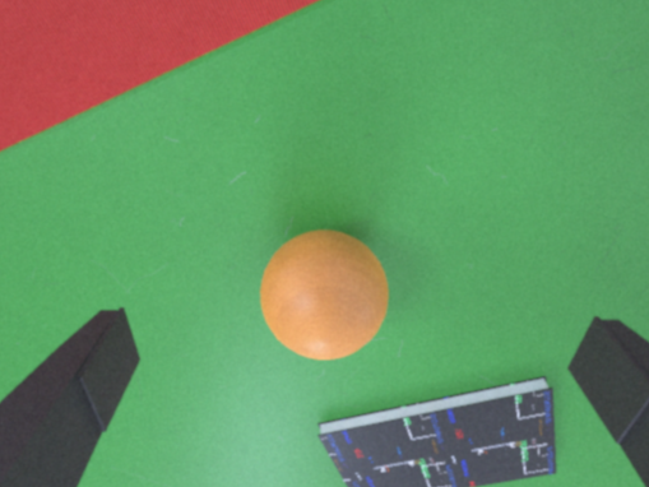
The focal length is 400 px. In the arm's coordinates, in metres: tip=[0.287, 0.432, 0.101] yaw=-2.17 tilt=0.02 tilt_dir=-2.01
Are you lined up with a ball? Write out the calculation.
Ball: pixel (324, 295)
Spot straight below the gripper: (331, 153)
Error right in the picture ≈ -0.004 m
Error up in the picture ≈ -0.044 m
Picture right, in the arm's axes = (cos(yaw), sin(yaw)) = (cos(-2.17), sin(-2.17)) = (-0.564, -0.826)
Picture up, in the arm's axes = (-sin(yaw), cos(yaw)) = (0.826, -0.564)
Move = error right · picture right + error up · picture up = -0.004 · (-0.564, -0.826) + (-0.044) · (0.826, -0.564) = (-0.034, 0.028) m
Goal = tip + move = (0.287, 0.432) + (-0.034, 0.028) = (0.253, 0.460) m
Distance to move = √((-0.034)² + 0.028²) = 0.044 m
Lined up (within 0.02 m)? 0.044 ≥ 0.02, so no
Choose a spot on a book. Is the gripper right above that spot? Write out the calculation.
Book: pixel (445, 443)
Spot straight below the gripper: (331, 153)
Error right in the picture ≈ 0.101 m
Error up in the picture ≈ -0.240 m
Picture right, in the arm's axes = (cos(yaw), sin(yaw)) = (cos(-2.17), sin(-2.17)) = (-0.564, -0.826)
Picture up, in the arm's axes = (-sin(yaw), cos(yaw)) = (0.826, -0.564)
Move = error right · picture right + error up · picture up = 0.101 · (-0.564, -0.826) + (-0.240) · (0.826, -0.564) = (-0.255, 0.052) m
Goal = tip + move = (0.287, 0.432) + (-0.255, 0.052) = (0.032, 0.484) m
Distance to move = √((-0.255)² + 0.052²) = 0.260 m
Lined up (within 0.02 m)? 0.260 ≥ 0.02, so no
